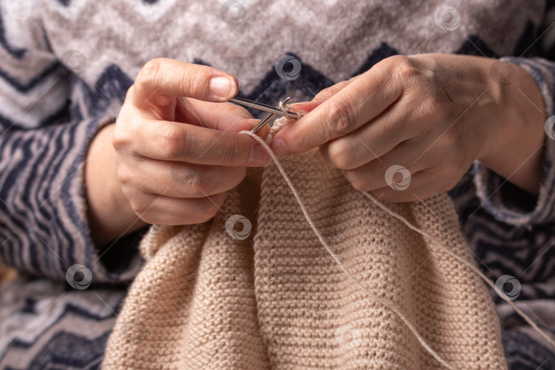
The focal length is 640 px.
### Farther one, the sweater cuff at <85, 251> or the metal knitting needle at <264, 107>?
The sweater cuff

